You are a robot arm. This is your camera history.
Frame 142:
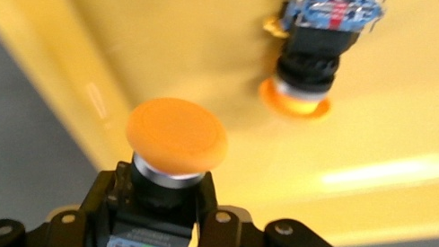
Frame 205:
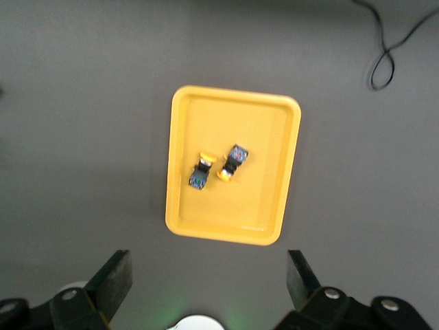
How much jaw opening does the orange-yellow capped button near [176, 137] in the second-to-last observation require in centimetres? Close to 3.8 cm.
